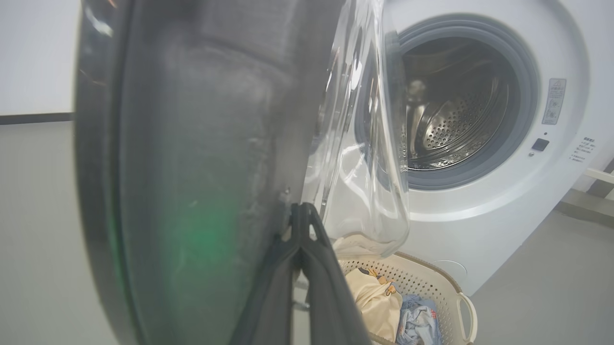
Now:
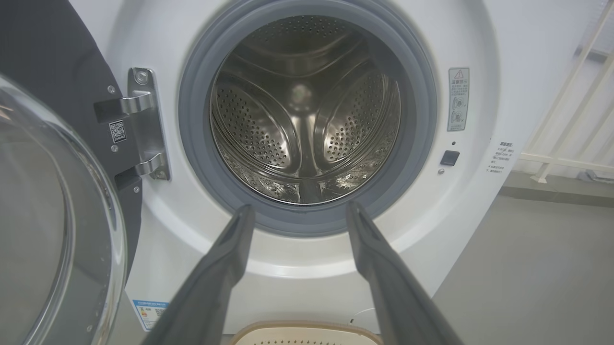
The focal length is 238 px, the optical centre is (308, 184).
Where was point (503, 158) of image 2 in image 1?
[585, 150]
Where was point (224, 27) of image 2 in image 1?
[402, 39]
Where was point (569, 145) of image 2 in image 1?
out of view
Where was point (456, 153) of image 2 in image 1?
[546, 141]
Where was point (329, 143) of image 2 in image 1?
[430, 133]
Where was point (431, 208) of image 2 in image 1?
[517, 183]
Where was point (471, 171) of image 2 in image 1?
[556, 157]
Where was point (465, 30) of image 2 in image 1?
[566, 53]
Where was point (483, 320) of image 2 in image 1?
[546, 314]
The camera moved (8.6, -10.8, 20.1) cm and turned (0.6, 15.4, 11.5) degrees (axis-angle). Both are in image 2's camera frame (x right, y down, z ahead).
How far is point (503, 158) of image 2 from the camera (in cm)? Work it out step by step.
Match in image 1: (585, 150)
Lens distortion: too large to triangulate
Depth by eye ≈ 32.8 cm
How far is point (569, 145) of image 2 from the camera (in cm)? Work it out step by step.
Match in image 1: out of view, so can't triangulate
Depth by eye ≈ 126.9 cm
